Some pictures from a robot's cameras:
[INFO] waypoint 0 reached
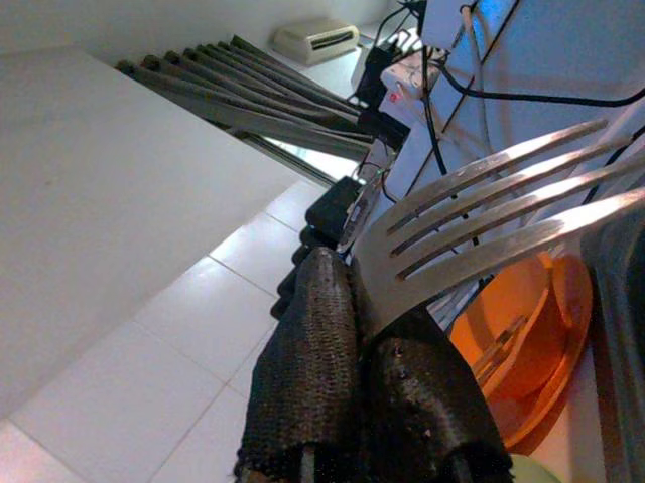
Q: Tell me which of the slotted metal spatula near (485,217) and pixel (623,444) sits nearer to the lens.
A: The slotted metal spatula near (485,217)
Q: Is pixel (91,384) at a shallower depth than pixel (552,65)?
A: No
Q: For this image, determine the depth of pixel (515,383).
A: 13.2 in
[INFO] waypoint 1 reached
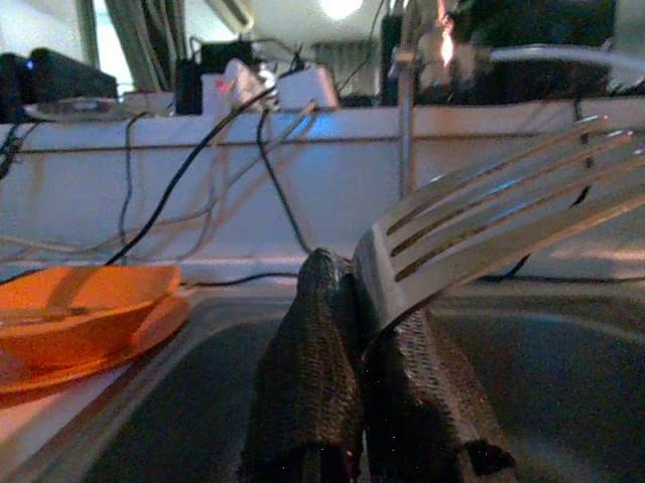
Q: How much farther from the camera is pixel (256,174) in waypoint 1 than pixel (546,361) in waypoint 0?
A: 8.1 in
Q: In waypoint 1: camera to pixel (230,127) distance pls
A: 20.2 in
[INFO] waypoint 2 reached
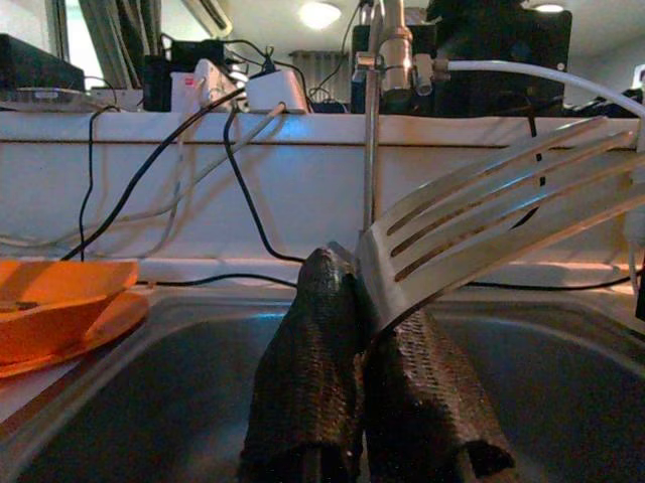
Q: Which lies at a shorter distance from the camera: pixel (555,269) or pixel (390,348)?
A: Pixel (390,348)
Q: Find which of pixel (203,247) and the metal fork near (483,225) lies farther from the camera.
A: Pixel (203,247)
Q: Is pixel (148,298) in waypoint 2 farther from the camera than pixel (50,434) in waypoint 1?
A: Yes
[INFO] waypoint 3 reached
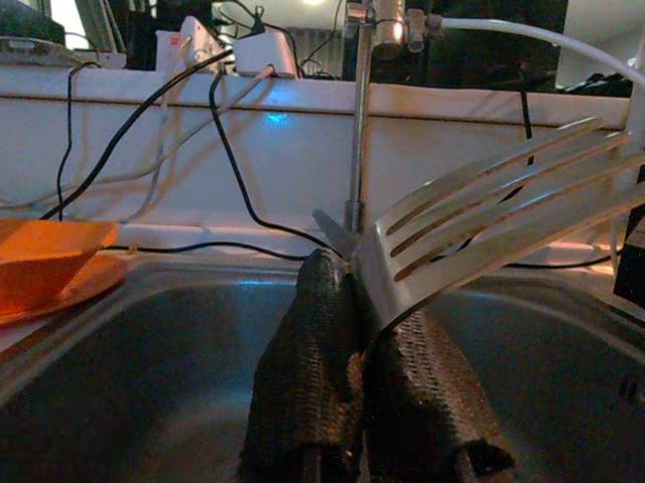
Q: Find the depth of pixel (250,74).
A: 18.9 in
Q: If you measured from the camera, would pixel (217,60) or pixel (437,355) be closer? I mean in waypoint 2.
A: Pixel (437,355)
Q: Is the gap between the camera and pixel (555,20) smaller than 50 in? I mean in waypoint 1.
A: Yes
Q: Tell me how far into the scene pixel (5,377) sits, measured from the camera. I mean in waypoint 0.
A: 32.1 in
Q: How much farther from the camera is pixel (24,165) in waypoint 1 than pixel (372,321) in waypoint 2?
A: 19.3 in
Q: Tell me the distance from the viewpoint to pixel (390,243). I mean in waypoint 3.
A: 3.4 in
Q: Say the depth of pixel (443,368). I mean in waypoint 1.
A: 2.4 in
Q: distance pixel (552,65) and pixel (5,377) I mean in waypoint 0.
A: 42.8 in
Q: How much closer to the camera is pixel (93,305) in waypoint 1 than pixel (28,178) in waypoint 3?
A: 3.2 in
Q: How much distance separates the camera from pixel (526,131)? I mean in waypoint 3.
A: 18.5 in
